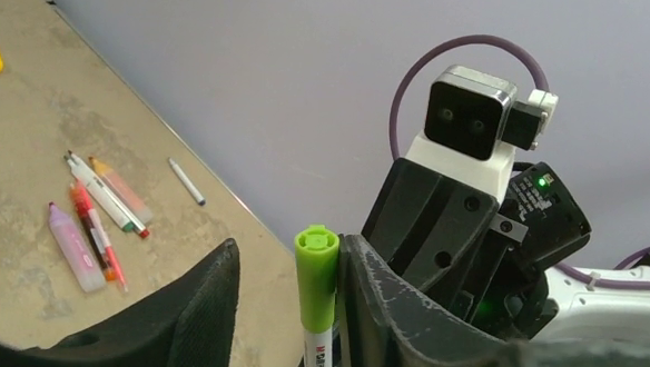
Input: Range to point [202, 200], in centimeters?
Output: 67.4
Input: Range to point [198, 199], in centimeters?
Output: 67.2
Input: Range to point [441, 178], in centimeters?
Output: 25.2
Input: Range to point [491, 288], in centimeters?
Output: 34.5
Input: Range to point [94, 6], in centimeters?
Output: 76.5
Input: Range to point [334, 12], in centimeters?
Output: 68.2
